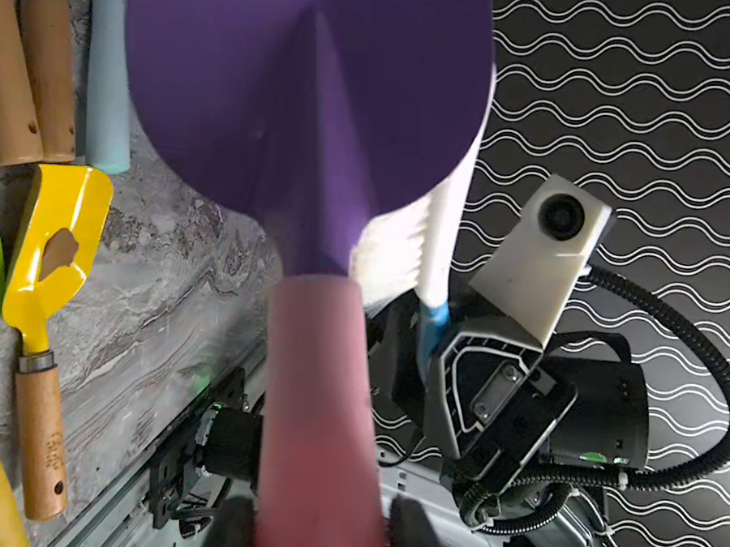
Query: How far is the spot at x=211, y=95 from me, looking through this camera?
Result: Approximately 10.3 centimeters.
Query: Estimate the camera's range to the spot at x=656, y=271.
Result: Around 75.5 centimeters.
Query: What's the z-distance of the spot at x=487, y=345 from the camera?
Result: Looks like 24.5 centimeters.
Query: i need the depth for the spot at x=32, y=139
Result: Close to 24.4 centimeters.
